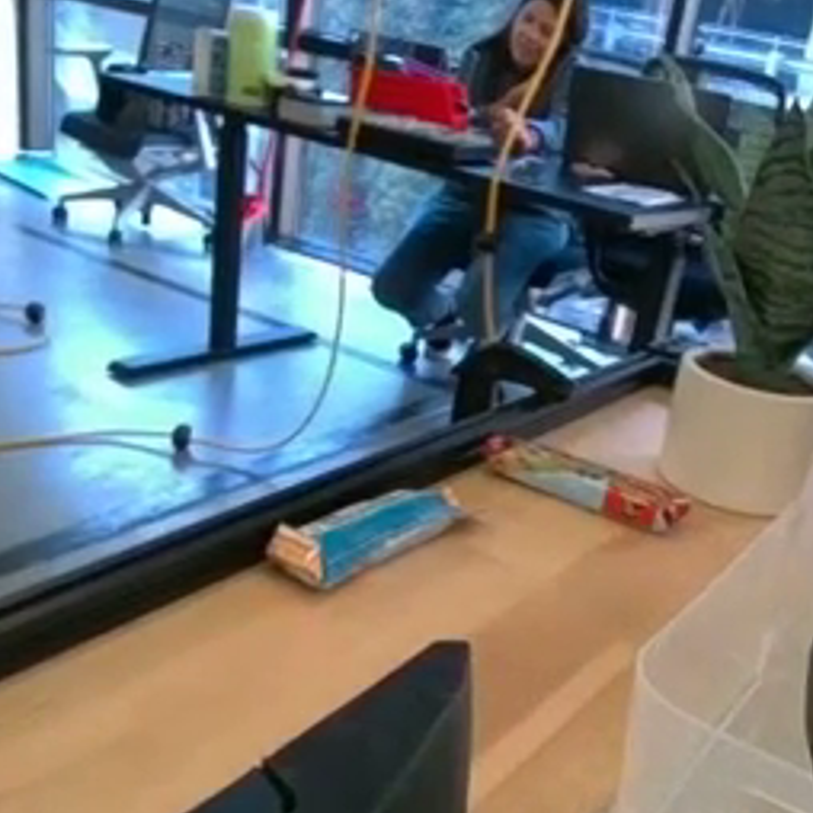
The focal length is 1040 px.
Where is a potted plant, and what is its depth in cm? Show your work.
Location: (795, 238)
Edge pixels: (806, 478), (809, 104)
Size in the image = √((809 - 806)² + (478 - 104)²) = 374 px
True size ≈ 21.3 cm
Distance = focal length · true size / size in the image = 1040 · 21.3 / 374 = 59.2 cm
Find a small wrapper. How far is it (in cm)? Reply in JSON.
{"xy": [324, 552], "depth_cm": 45.7}
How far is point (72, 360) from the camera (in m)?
2.997
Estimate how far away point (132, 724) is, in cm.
35.8
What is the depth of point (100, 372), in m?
2.964
